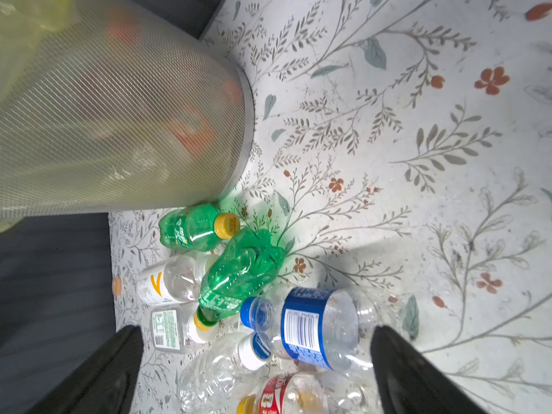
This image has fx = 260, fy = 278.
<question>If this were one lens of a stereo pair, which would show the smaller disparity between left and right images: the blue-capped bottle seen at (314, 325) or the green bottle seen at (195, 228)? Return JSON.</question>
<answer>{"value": "the green bottle"}</answer>
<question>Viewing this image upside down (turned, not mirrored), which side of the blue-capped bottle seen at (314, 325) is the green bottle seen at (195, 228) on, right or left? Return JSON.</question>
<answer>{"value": "right"}</answer>
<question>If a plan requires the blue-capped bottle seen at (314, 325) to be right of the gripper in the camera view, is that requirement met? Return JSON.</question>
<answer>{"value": "yes"}</answer>
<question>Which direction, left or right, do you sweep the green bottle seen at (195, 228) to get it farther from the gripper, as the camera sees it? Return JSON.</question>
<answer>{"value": "left"}</answer>
